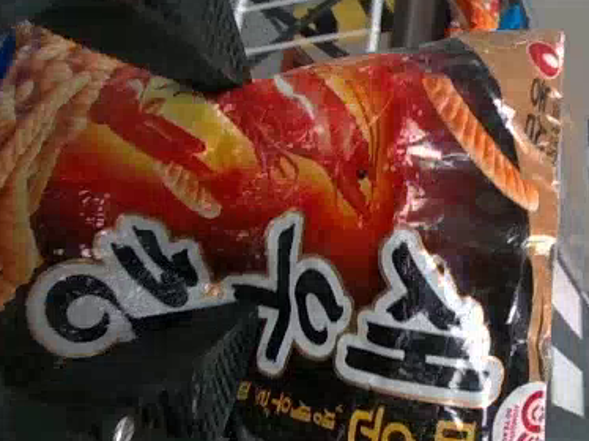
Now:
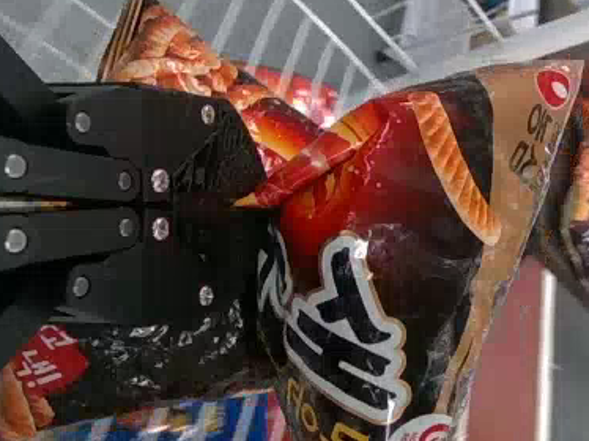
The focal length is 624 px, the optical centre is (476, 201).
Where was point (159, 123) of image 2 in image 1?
moved
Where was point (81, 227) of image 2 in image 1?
on the gripper
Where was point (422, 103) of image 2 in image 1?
moved
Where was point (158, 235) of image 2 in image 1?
moved
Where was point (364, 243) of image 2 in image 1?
moved
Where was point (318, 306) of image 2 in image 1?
moved
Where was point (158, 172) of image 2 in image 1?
moved
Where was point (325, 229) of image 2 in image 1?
moved
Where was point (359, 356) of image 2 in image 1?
moved
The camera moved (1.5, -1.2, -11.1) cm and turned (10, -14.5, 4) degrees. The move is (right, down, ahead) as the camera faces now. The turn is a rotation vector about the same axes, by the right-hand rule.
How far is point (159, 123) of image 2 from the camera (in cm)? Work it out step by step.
In image 1: it moved, so can't triangulate
Depth ~ 13.1 cm
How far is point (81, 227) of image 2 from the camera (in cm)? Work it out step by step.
In image 1: it moves with the camera, so can't triangulate
Depth ~ 11.0 cm
